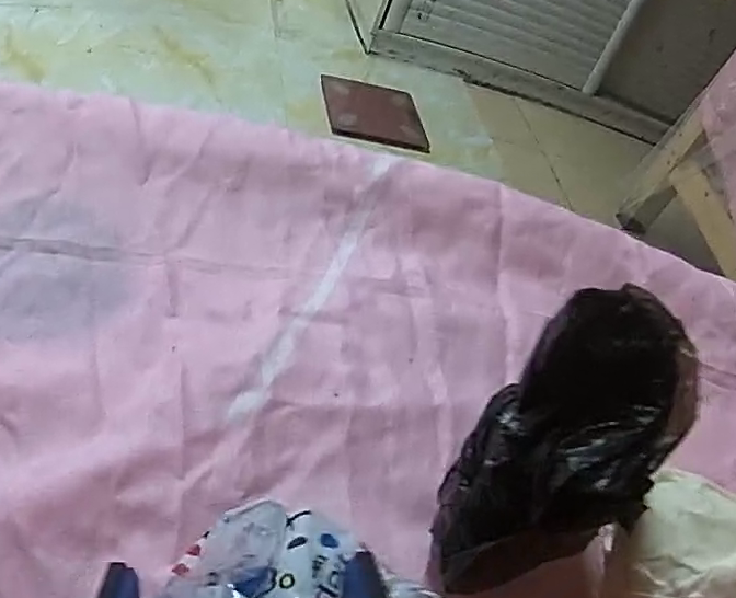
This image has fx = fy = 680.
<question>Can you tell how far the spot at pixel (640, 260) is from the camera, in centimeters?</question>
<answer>25 cm</answer>
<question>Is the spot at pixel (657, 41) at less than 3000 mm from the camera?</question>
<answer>yes</answer>
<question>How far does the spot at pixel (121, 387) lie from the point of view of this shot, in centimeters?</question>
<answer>15 cm</answer>
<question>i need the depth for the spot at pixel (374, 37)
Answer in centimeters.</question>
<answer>192 cm</answer>
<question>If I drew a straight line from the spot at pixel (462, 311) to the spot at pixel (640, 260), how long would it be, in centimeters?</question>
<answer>9 cm</answer>
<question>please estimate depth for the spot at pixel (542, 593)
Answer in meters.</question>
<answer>0.15 m</answer>
